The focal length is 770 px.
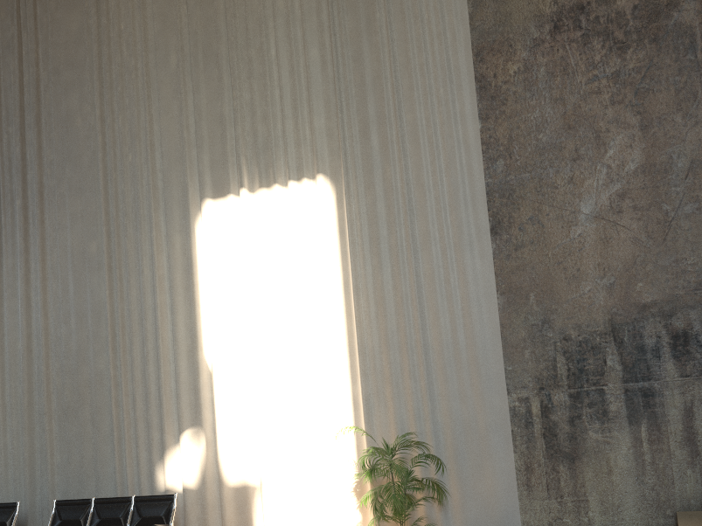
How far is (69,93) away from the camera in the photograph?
11.0 metres

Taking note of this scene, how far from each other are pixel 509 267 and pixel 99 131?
587 cm

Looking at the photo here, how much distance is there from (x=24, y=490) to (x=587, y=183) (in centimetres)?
823

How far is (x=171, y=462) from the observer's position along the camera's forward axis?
9465 millimetres

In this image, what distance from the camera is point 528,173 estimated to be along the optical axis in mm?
8588

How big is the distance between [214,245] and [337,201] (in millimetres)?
1701

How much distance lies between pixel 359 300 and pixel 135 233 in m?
3.35

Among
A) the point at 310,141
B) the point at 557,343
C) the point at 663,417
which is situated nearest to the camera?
the point at 663,417

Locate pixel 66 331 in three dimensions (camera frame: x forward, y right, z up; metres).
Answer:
(10.43, -3.91, -0.93)

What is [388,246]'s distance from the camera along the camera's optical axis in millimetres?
8879

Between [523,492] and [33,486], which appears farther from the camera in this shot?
[33,486]

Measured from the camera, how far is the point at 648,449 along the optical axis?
25.0 feet

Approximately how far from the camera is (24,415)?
10.4 m

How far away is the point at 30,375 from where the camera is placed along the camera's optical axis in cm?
1054

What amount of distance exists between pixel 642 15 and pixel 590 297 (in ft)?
9.71

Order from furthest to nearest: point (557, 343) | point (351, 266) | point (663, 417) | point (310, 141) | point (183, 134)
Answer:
1. point (183, 134)
2. point (310, 141)
3. point (351, 266)
4. point (557, 343)
5. point (663, 417)

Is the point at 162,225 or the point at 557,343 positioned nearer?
the point at 557,343

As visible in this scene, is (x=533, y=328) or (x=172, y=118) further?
(x=172, y=118)

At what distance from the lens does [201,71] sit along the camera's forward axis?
10.2 meters

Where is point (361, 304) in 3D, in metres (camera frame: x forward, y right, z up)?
(8.88, 0.12, -0.48)

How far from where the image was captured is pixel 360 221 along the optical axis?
29.7 ft

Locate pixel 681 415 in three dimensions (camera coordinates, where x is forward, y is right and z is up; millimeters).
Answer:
(7571, 3287, -1513)

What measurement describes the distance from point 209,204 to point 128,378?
252cm
